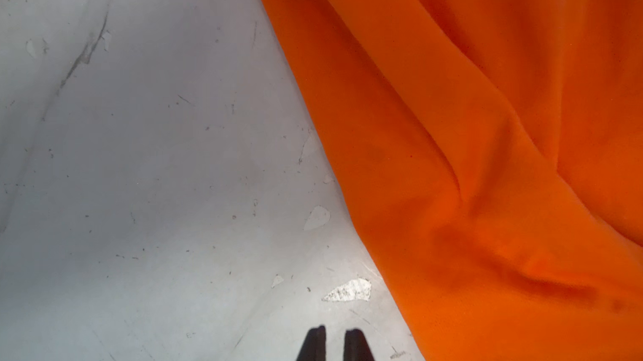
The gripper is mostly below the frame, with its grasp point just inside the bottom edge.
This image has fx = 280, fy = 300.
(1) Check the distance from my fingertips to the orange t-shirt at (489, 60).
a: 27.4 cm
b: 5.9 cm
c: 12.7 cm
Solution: c
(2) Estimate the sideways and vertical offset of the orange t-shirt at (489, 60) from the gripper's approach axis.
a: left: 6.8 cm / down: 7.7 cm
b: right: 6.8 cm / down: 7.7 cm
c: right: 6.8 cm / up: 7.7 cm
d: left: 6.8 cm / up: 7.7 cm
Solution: c
